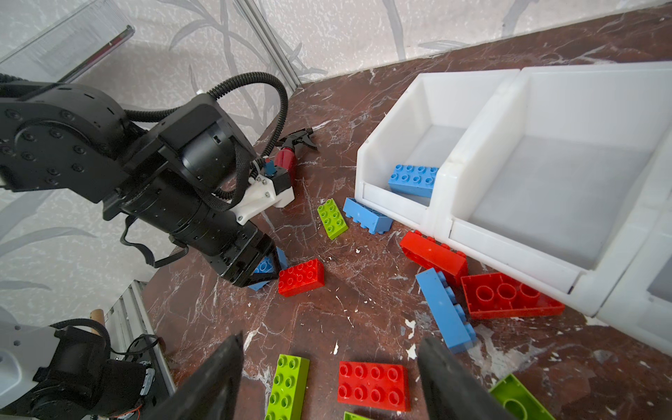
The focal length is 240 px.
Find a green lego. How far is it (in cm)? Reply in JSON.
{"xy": [285, 401], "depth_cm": 24.5}
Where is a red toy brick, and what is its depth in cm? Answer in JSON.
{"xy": [372, 384], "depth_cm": 21.6}
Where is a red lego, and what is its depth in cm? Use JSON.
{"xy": [302, 277], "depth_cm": 31.9}
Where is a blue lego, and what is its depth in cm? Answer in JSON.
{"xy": [458, 333], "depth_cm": 19.4}
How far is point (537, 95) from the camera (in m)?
0.244
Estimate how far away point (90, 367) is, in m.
0.308
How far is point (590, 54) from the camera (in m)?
0.304
